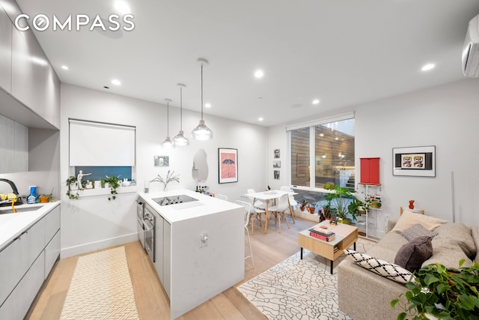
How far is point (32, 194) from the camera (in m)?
2.508
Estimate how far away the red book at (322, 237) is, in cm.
256.0
